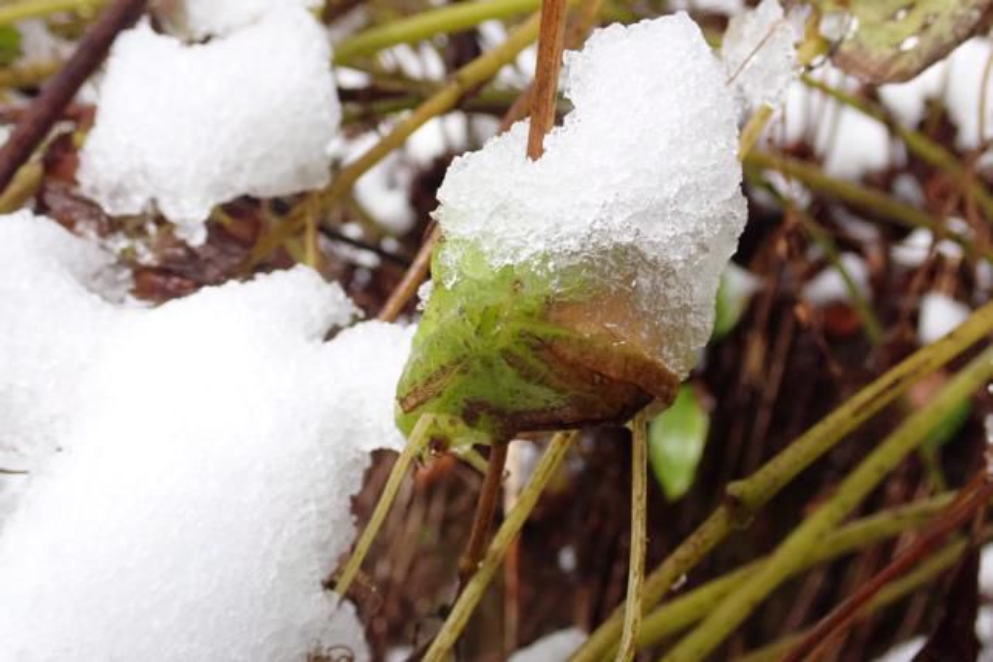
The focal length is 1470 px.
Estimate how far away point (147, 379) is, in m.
0.22
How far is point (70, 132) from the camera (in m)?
0.28
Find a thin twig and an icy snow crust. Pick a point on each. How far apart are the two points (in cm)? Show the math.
Thin twig: at (823, 552), depth ≈ 27.3 cm
Icy snow crust: at (619, 181), depth ≈ 19.1 cm
Gap across the image ≈ 7.6 cm
Depth gap = 27.3 - 19.1 = 8.2 cm
Total distance = √(gap across the image² + depth gap²) = √(7.6² + 8.2²) = 11.2 cm
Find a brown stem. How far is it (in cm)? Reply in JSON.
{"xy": [483, 514], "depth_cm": 20.5}
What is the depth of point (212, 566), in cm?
20.7
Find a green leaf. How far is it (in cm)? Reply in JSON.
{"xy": [523, 351], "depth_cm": 18.1}
